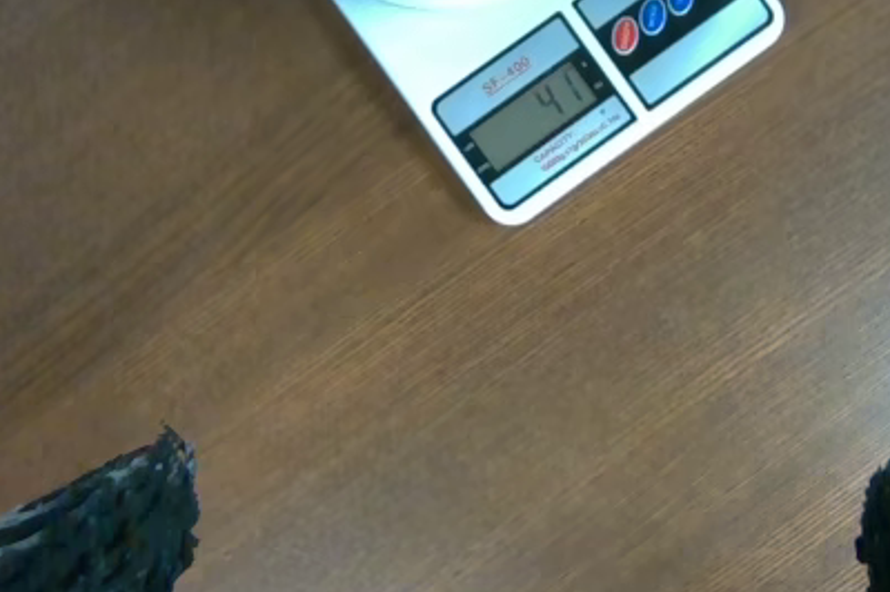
- Please give the three-axis offset from the jaws to the scale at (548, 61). (Unit: meters)
- 0.003 metres to the right, then 0.005 metres up, then 0.234 metres forward
